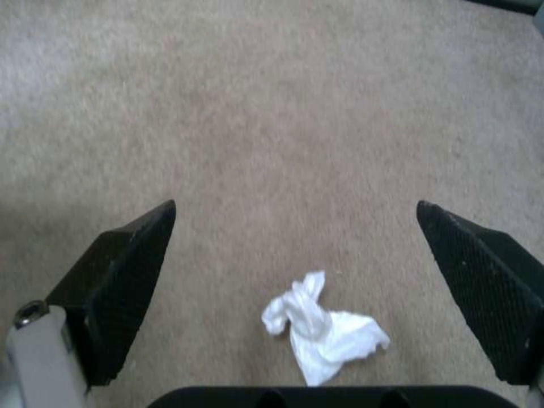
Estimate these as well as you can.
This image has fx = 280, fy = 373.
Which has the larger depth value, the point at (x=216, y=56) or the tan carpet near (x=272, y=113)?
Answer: The point at (x=216, y=56), it's more distant.
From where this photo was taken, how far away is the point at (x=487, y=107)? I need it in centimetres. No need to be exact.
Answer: Roughly 35 centimetres.
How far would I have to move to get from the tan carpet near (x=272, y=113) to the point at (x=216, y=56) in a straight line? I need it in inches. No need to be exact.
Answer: Best guess: 5 inches.
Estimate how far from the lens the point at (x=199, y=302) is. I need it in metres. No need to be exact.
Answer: Somewhere near 0.19 metres.
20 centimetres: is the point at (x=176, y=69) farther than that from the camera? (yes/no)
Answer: Yes
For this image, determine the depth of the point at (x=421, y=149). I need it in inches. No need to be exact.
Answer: 12 inches, roughly.
